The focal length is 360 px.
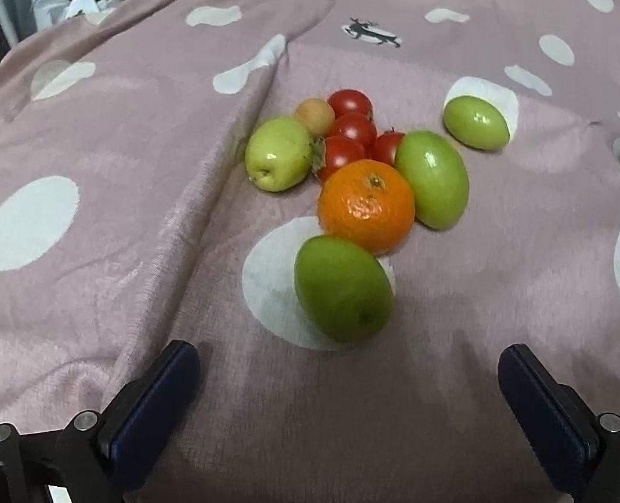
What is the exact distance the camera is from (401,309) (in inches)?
5.76

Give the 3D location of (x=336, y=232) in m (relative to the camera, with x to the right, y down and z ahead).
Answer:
(0.011, -0.008, 0.149)

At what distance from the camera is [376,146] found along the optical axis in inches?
7.32

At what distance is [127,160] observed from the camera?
0.615ft

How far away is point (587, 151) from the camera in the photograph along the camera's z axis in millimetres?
215

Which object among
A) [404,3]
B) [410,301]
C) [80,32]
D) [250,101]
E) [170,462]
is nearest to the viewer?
[170,462]

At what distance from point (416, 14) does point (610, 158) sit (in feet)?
1.186

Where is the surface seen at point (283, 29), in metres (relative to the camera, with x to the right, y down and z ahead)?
(-0.032, -0.223, 0.310)

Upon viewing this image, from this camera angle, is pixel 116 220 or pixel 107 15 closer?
pixel 116 220

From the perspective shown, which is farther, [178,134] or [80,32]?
[80,32]

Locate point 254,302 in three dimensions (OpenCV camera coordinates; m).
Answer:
(-0.022, 0.020, 0.139)

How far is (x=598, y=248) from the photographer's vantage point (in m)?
0.164

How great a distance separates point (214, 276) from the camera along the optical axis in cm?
14.1

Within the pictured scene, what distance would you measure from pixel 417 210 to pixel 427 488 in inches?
4.89

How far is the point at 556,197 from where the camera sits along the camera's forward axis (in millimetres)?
196

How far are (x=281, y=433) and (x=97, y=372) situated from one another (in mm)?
70

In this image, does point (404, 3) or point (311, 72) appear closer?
point (311, 72)

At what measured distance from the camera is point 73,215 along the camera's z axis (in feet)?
0.528

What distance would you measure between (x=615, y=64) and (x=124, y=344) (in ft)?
2.397

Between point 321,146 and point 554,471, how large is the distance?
6.54 inches

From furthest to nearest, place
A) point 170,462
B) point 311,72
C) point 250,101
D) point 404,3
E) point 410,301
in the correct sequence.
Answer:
point 404,3 → point 311,72 → point 250,101 → point 410,301 → point 170,462

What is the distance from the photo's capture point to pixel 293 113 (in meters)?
0.208

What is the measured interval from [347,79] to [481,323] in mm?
190
